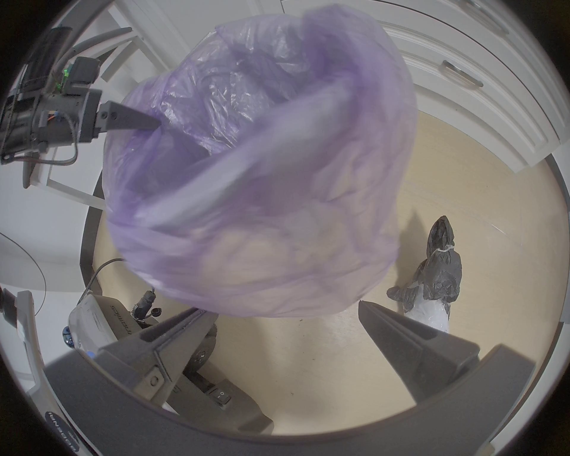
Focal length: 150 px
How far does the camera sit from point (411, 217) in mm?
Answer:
245 millimetres
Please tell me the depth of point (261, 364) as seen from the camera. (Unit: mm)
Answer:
255 millimetres
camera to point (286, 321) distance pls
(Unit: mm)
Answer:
263 millimetres
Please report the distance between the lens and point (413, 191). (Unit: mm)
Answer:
252 millimetres
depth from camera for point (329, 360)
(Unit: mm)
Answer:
231 millimetres
